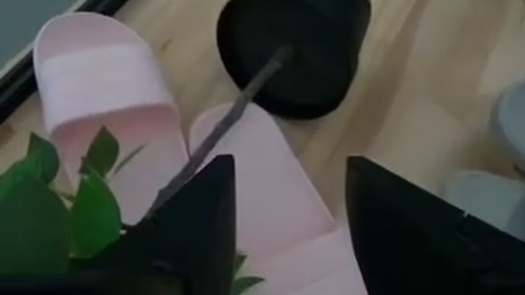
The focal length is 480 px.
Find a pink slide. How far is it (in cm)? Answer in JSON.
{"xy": [97, 72], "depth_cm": 36.2}
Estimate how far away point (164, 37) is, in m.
0.462
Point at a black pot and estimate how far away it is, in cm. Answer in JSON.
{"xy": [301, 9], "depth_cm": 34.7}
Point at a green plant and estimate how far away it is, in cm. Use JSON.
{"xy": [19, 234], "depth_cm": 15.8}
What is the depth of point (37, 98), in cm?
41.3
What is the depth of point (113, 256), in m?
0.062
